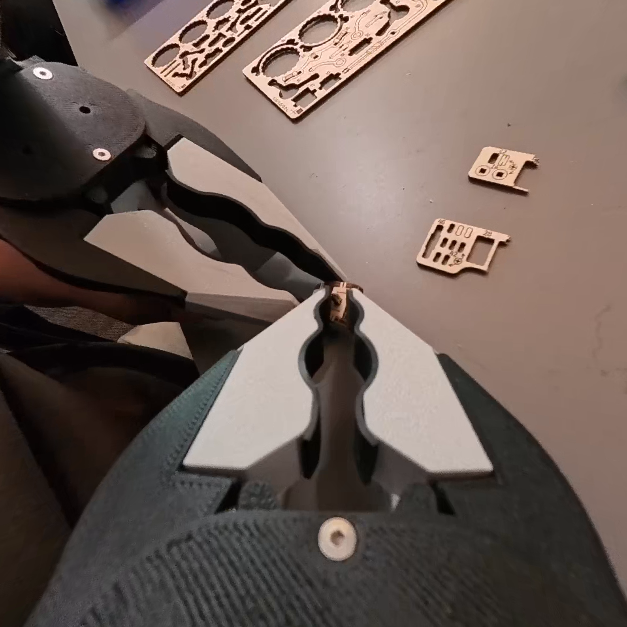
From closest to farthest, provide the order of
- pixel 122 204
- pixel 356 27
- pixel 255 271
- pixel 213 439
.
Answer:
pixel 213 439 < pixel 122 204 < pixel 255 271 < pixel 356 27

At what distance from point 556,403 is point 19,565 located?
20.8cm

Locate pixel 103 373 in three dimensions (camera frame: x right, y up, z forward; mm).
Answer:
(-126, -37, 203)

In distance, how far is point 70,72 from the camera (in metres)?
0.14

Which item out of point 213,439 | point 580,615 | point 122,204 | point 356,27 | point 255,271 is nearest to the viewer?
point 580,615

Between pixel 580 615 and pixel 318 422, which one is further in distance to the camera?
pixel 318 422

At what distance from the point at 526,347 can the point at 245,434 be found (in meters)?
0.12

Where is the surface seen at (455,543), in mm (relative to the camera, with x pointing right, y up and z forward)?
(22, -36, 47)

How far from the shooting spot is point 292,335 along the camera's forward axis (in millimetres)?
102

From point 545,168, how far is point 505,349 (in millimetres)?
101

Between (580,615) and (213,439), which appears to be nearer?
(580,615)

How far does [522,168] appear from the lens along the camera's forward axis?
162mm

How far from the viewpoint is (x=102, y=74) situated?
0.37 metres

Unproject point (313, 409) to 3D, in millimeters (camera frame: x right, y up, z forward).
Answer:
(0, -23, 76)

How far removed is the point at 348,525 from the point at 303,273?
149 millimetres

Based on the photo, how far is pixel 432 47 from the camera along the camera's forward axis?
0.714 ft

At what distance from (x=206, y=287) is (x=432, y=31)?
0.805 ft

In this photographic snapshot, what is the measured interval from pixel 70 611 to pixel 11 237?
12.0 centimetres

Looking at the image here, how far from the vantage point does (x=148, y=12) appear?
1.297ft

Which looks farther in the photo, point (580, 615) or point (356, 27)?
point (356, 27)

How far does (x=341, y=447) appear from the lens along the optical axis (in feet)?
0.47

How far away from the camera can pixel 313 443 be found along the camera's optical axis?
7.2 cm

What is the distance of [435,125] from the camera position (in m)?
0.19
